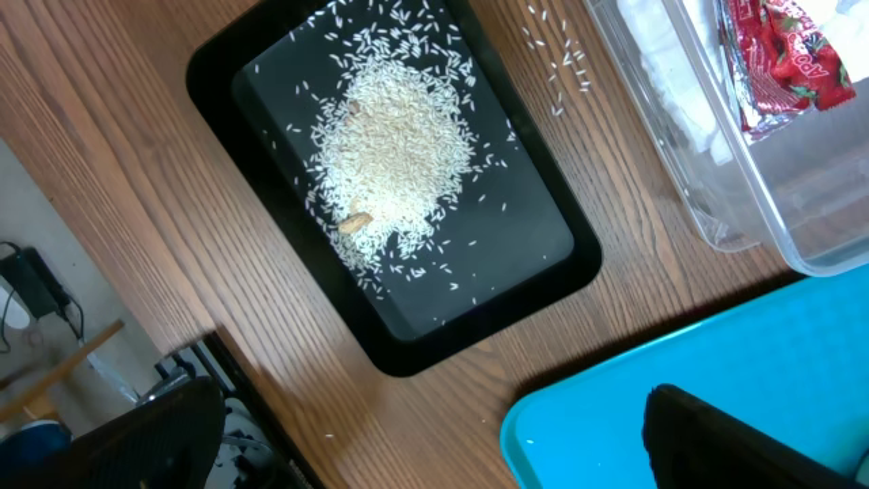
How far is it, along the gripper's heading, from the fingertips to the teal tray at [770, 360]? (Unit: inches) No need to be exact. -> The fingertips would draw level with the teal tray at [770, 360] after a forward move of 8in.
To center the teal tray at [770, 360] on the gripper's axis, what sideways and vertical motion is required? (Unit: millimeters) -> To center the teal tray at [770, 360] on the tool axis, the gripper moves 269mm right and 165mm down.
